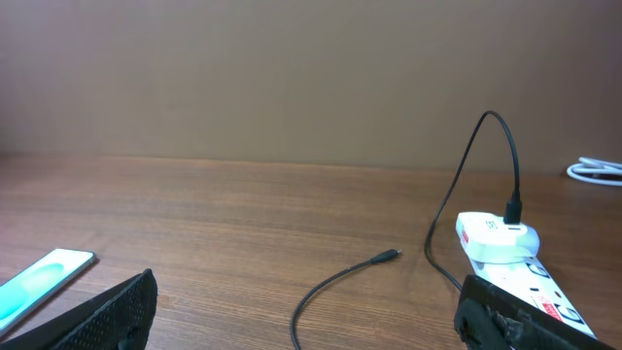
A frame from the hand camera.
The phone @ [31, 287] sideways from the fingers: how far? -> Left: 313 mm.
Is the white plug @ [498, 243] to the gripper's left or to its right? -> Right.
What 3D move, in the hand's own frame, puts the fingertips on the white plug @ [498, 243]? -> Right: 190 mm, down: 123 mm, forward: 187 mm.
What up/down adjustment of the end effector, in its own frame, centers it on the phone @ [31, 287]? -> Down: 191 mm.
